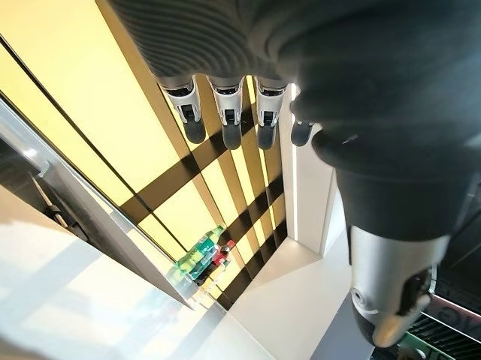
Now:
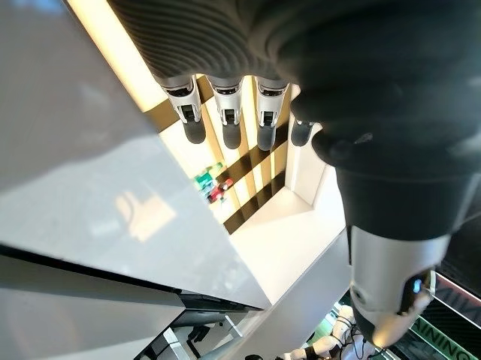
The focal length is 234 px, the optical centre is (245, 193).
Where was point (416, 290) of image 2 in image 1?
on the gripper
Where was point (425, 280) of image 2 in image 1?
on the gripper
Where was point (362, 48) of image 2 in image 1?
on the gripper
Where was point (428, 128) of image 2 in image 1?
on the gripper
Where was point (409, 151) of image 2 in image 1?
on the gripper
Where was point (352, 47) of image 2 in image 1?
on the gripper
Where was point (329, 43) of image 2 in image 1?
on the gripper
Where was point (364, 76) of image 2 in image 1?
on the gripper
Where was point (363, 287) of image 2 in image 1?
on the gripper
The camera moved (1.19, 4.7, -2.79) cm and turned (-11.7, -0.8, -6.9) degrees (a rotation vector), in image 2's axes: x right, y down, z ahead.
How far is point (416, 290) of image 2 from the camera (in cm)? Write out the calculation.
Match in image 1: it moves with the camera, so can't triangulate
Estimated depth ≈ 8.5 cm
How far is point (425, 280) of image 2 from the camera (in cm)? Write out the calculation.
Match in image 1: it moves with the camera, so can't triangulate
Estimated depth ≈ 8.2 cm
